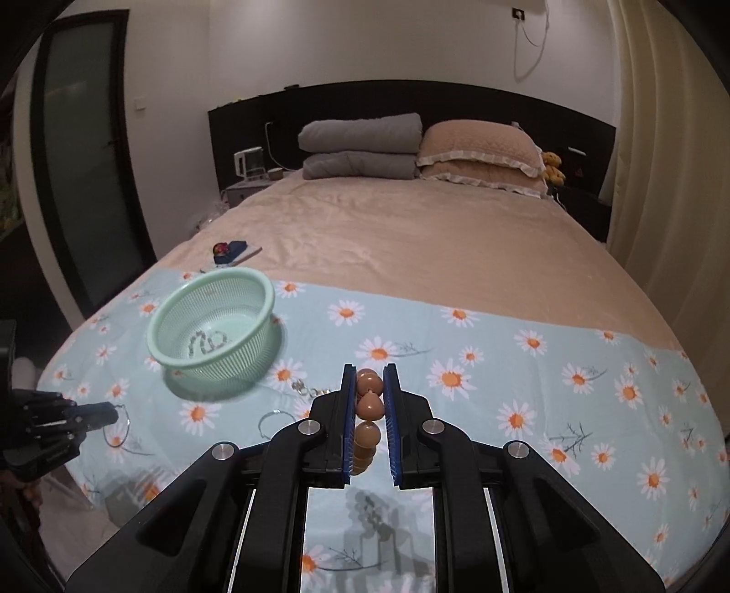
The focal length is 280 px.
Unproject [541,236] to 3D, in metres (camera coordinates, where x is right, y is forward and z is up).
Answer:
(0.549, 0.731, 0.208)

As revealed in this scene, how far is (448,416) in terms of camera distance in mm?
304

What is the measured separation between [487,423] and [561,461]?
113mm

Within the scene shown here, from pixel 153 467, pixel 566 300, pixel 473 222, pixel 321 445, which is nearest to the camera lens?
pixel 321 445

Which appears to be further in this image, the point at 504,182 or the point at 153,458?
the point at 504,182

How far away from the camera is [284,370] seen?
1.194 ft

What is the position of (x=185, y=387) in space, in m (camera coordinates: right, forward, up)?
(-0.257, 0.333, -0.121)

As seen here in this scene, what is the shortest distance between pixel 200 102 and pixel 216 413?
240.7cm

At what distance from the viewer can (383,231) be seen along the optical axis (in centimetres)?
73.1

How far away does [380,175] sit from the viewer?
1327 millimetres

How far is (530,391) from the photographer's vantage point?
1.037 feet

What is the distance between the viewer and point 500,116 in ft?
4.222

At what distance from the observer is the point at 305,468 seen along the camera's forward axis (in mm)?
61

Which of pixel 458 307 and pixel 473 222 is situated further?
pixel 473 222

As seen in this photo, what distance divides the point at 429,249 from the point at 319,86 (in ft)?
5.218

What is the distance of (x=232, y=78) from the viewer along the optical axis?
1.486 metres

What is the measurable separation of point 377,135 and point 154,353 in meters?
1.329

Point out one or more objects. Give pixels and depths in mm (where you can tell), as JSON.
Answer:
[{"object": "beige bed", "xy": [410, 237], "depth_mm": 696}, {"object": "orange bead bracelet", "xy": [368, 408]}, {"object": "basket", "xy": [159, 329], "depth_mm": 347}]
